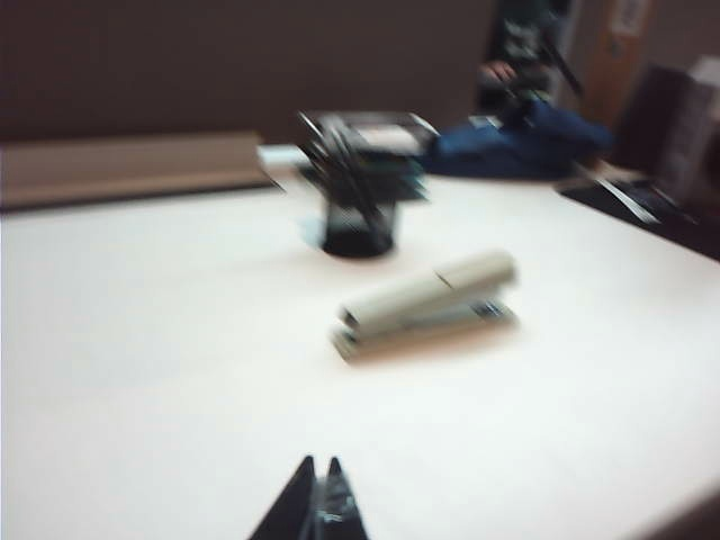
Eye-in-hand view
- please estimate depth for the stapler at <426, 302>
A) 38.3 centimetres B) 22.4 centimetres
- A)
- Tell me the distance from the viewpoint to the spot at pixel <14, 315>.
A) 79.1 centimetres B) 39.5 centimetres
- B)
- Depth to the spot at pixel <52, 299>, please.
A) 41.8 centimetres B) 19.1 centimetres
- A)
- Work out which of the spot at pixel <351, 59> and the white table at <135, 371> is closer to the camera.
A) the spot at pixel <351, 59> B) the white table at <135, 371>
- B)
- the depth at the spot at pixel <234, 28>?
A) 69.0 centimetres B) 28.1 centimetres C) 108.3 centimetres D) 44.0 centimetres
- A)
- which one closer to camera, the spot at pixel <45, 133> or the spot at pixel <524, 372>?
A) the spot at pixel <524, 372> B) the spot at pixel <45, 133>
- A)
